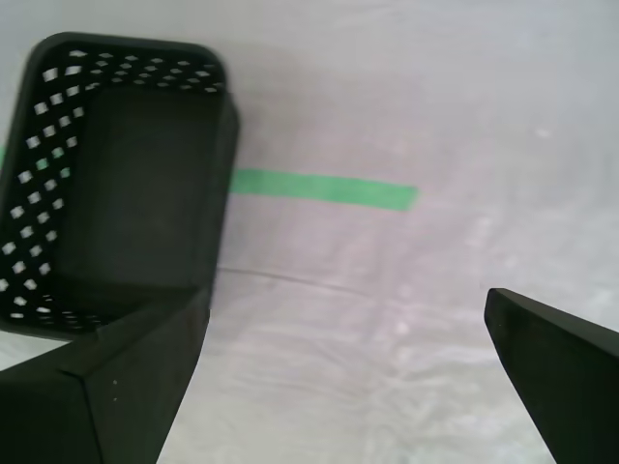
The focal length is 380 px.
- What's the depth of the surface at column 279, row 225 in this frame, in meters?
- approximately 0.279 meters
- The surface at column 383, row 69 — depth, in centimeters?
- approximately 29.0 centimeters
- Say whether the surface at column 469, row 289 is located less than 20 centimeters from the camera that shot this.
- no
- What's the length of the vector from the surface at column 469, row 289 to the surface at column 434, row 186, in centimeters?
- approximately 7.9 centimeters
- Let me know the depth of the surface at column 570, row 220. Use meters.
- approximately 0.271 meters
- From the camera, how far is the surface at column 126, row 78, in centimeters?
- approximately 28.1 centimeters
